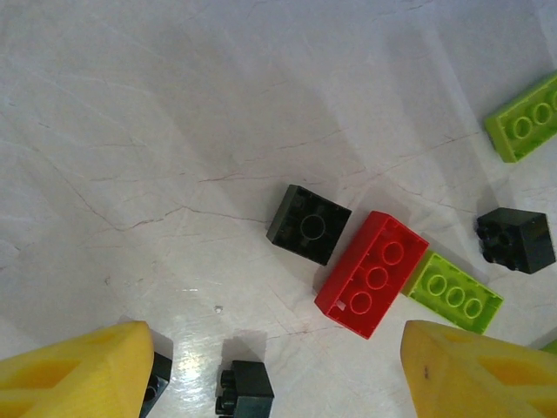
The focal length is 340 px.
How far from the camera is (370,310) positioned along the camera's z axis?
19.3 centimetres

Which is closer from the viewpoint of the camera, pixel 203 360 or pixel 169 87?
pixel 169 87

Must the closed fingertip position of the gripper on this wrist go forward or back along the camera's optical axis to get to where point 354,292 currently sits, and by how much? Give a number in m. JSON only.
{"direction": "forward", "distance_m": 0.092}

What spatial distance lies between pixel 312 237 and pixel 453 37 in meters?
0.15

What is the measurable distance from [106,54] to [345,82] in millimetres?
125

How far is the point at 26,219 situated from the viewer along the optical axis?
16.6cm

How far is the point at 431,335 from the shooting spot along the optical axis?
0.08 meters

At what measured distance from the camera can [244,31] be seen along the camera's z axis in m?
0.18

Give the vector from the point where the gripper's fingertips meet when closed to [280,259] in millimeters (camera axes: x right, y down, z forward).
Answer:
(3, -7, 103)

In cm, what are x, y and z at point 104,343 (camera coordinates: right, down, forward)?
(-3.8, 3.0, 7.6)

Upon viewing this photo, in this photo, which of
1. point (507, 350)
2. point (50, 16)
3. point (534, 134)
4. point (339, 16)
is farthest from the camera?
point (534, 134)

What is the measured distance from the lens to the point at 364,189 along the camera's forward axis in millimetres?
201

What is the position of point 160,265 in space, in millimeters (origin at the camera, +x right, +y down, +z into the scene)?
(-60, 29, 182)

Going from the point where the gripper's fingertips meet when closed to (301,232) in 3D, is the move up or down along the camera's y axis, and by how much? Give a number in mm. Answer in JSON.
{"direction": "up", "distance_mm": 24}

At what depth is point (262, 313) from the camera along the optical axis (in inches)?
7.77

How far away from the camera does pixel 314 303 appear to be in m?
0.20

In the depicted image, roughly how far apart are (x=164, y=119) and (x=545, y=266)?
22.8 centimetres

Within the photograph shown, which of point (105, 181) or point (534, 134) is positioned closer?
point (105, 181)

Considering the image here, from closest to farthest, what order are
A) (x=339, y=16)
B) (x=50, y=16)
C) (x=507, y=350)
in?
(x=507, y=350) → (x=50, y=16) → (x=339, y=16)

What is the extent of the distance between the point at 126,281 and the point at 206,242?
4.6cm

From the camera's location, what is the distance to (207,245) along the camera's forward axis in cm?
18.6

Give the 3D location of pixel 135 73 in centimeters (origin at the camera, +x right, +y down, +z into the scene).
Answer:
(-6.9, -6.8, 16.8)

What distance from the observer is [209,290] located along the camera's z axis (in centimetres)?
18.9

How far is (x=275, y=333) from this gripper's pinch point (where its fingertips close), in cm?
11.4

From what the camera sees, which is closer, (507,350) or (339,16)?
(507,350)

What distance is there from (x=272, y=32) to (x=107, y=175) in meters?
0.11

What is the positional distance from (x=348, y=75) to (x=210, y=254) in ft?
0.41
